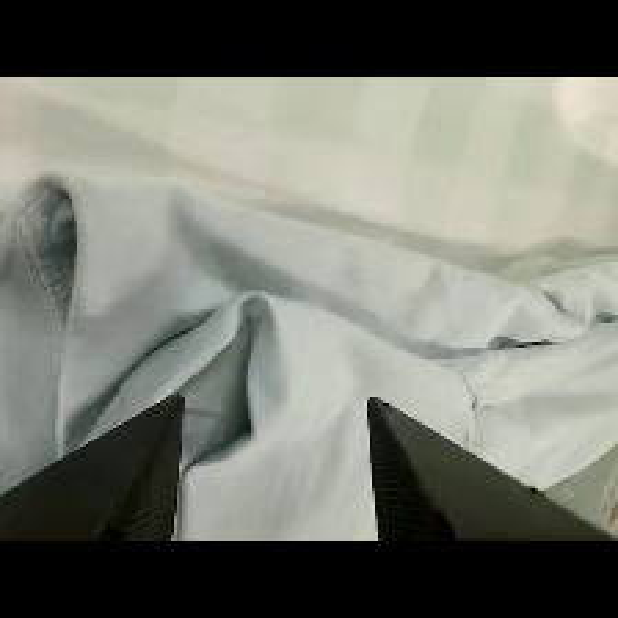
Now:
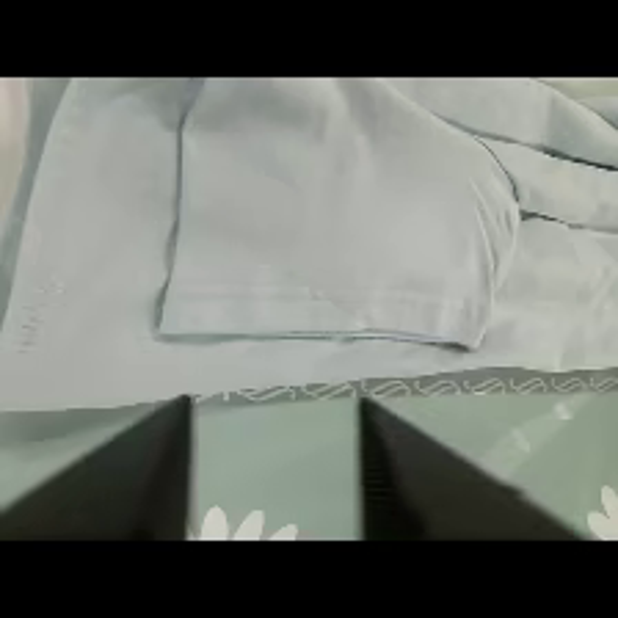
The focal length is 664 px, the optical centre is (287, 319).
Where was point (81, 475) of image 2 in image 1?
on the gripper
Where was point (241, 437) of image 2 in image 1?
out of view
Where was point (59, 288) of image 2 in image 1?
out of view
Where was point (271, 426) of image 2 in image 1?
out of view
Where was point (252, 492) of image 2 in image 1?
out of view
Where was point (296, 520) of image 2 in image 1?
out of view
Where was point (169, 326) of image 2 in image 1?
out of view
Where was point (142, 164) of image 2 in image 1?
hidden
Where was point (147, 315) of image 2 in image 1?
out of view
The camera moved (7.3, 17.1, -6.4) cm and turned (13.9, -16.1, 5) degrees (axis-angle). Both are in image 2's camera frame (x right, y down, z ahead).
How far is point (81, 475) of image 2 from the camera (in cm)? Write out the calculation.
Match in image 1: it moves with the camera, so can't triangulate
Estimated depth ~ 8.7 cm
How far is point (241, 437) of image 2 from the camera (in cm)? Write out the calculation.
Match in image 1: out of view, so can't triangulate
Estimated depth ~ 30.2 cm
